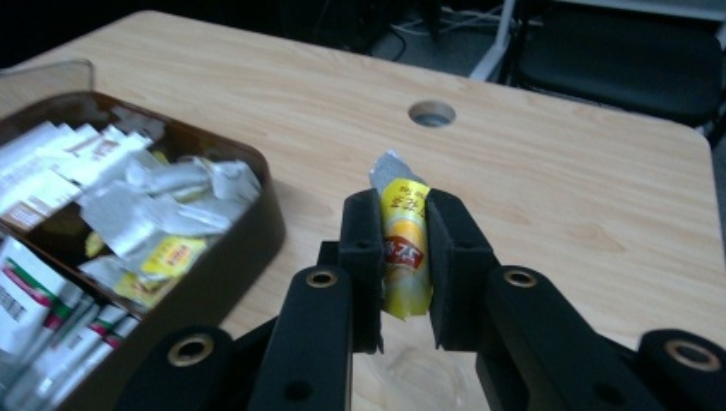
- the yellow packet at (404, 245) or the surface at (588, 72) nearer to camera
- the yellow packet at (404, 245)
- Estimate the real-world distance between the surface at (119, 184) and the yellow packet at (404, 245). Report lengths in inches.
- 9.9 inches
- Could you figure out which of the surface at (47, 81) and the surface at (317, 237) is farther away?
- the surface at (47, 81)
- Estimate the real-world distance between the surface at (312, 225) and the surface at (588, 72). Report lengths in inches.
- 28.3 inches
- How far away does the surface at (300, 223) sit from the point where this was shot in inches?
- 11.8 inches
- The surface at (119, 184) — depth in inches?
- 10.4 inches
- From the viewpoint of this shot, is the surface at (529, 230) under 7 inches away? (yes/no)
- no
